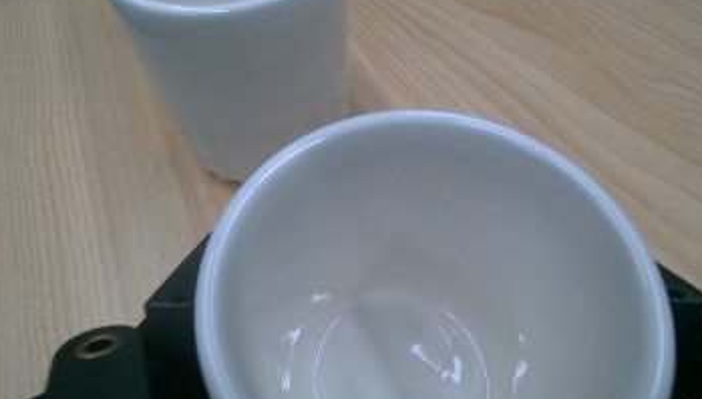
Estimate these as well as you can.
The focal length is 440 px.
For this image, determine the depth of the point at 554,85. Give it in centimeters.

18.2

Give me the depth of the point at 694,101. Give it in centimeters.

17.5

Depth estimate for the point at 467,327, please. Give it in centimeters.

9.4

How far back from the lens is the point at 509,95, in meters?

0.179

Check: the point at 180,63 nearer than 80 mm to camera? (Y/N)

N

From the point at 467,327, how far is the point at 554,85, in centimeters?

13.1

